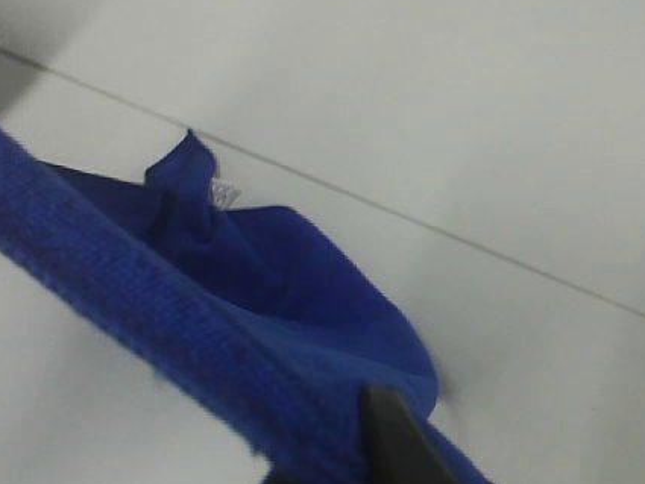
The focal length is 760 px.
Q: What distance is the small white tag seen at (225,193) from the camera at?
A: 63.1 cm
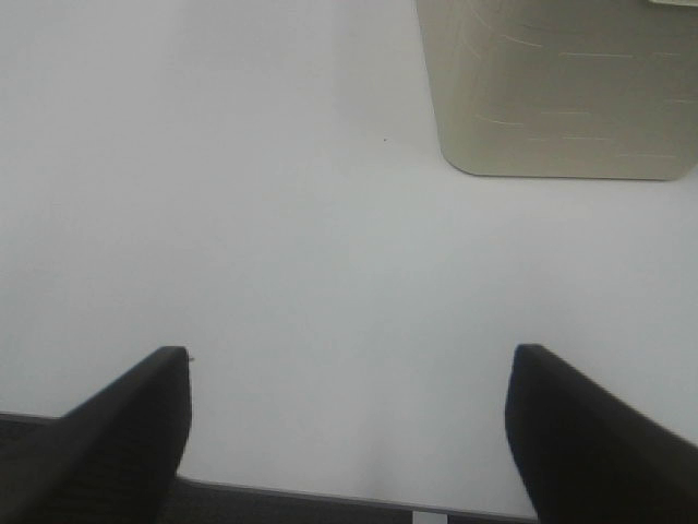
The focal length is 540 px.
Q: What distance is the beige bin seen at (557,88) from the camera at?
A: 36.0 cm
